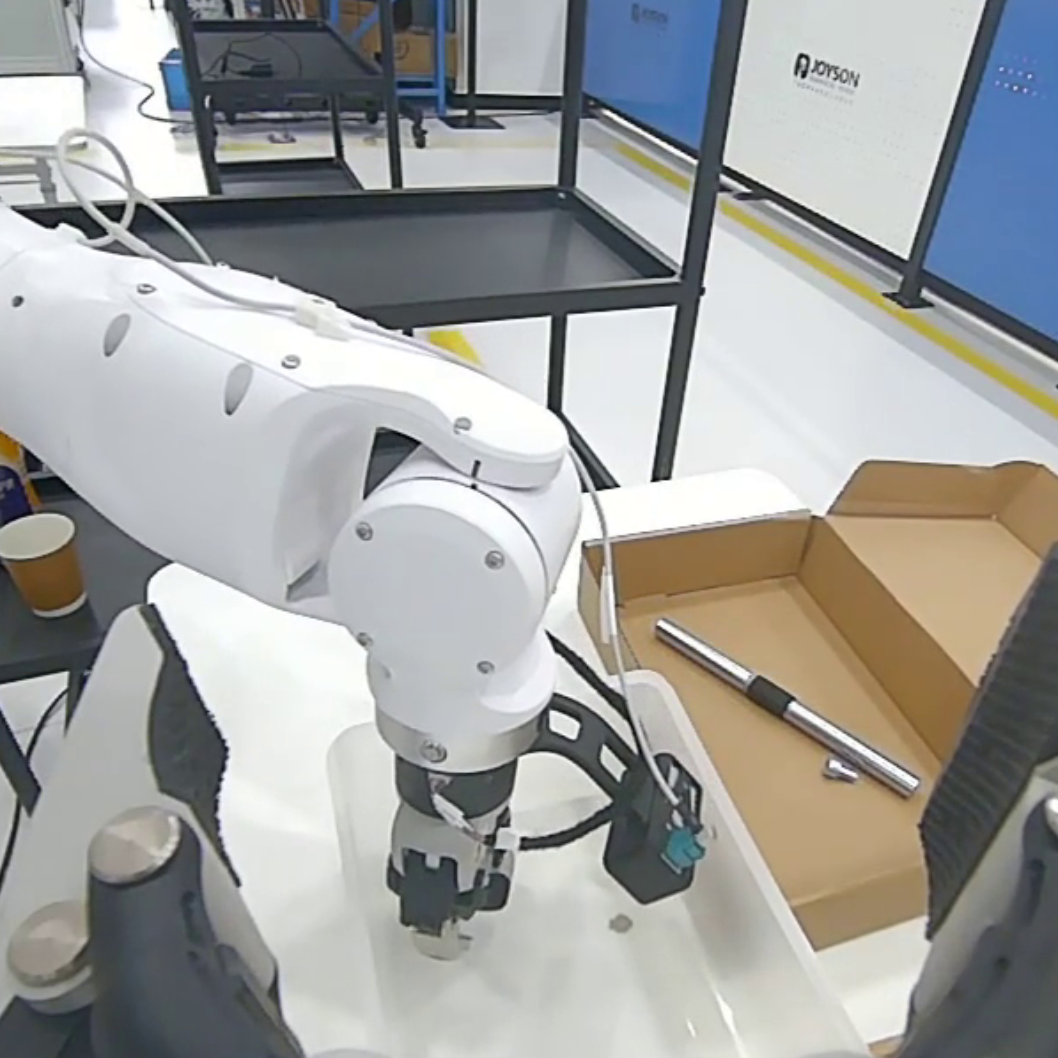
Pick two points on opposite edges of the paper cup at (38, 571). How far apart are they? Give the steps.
Real size ≈ 9.5 cm
Edges: (30, 515), (45, 615)
Size in the image = √((45 - 30)² + (615 - 515)²) = 101 px
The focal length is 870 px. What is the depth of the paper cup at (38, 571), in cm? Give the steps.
Distance = focal length · real size / size in the image = 870 · 9.5 / 101 = 81.8 cm
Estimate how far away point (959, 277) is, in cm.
243.4
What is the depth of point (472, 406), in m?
0.290
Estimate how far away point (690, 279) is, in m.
0.872
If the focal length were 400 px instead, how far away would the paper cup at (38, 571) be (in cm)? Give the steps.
Distance = focal length · real size / size in the image = 400 · 9.5 / 101 = 37.6 cm
